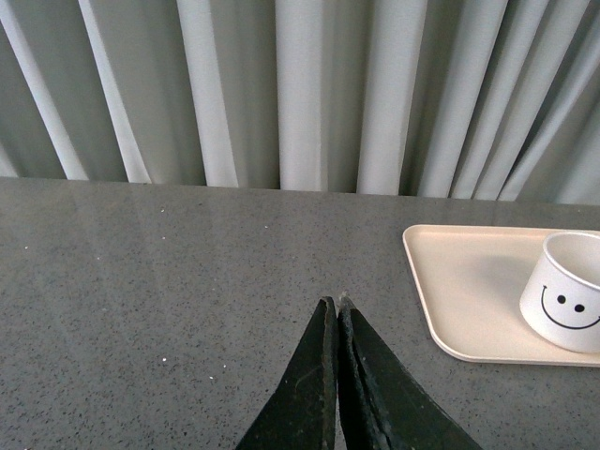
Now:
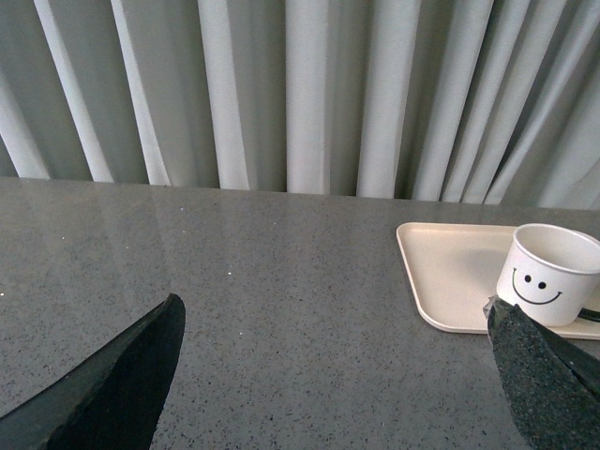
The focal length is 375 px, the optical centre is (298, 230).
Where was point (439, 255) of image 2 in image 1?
[451, 263]
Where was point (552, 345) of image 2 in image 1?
on the gripper
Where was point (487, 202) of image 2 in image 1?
[501, 199]
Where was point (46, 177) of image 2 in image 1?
[13, 175]
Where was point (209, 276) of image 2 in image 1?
[190, 292]
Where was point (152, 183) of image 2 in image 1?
[130, 180]
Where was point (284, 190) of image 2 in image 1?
[277, 186]
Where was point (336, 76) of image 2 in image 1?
[333, 59]
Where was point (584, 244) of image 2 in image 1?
out of view
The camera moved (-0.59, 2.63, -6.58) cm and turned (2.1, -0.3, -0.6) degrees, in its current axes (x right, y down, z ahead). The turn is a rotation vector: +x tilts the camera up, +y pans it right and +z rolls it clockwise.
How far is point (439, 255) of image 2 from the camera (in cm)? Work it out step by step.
Same point in image 1: (451, 263)
Lens distortion: small
Corrected for the turn = (451, 263) rotated by (-2.1, 0.3, 0.6) degrees = (453, 279)
Disparity in y = 279 - 255 = 24 px
Pixels from centre = 279 - 230 = 49 px
Depth = (focal length · move down - pixels from centre · move ahead) / disparity = (375 · 2.63 - 49 · (-6.58)) / 24 = (986.25 - (-322.42)) / 24 = 1308.67 / 24 = 54.5 cm
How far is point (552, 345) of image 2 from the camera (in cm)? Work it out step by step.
Same point in image 1: it moves with the camera, so can't triangulate
Depth ≈ 7.9 cm
